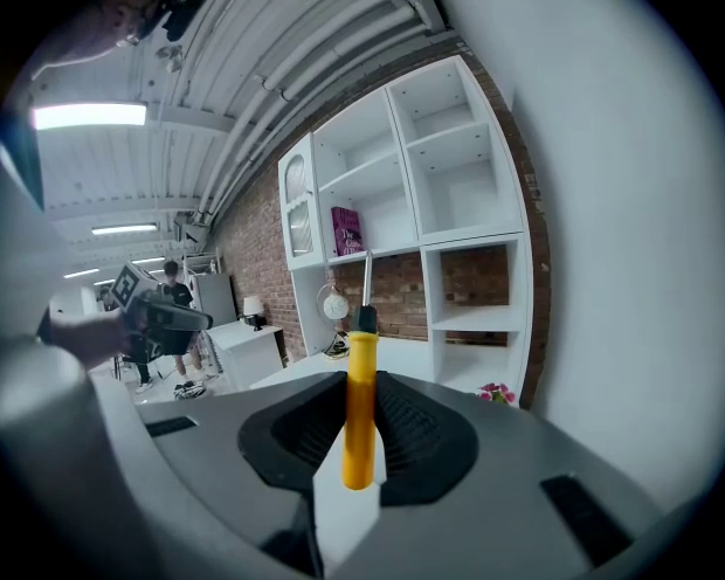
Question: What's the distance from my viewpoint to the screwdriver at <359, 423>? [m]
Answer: roughly 0.097 m

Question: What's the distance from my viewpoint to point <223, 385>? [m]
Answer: roughly 1.791 m

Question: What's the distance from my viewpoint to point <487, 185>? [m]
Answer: roughly 0.528 m

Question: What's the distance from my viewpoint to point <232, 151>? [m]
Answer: roughly 1.219 m

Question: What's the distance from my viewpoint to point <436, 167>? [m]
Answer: roughly 0.584 m

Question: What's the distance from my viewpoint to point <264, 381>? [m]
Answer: roughly 0.736 m

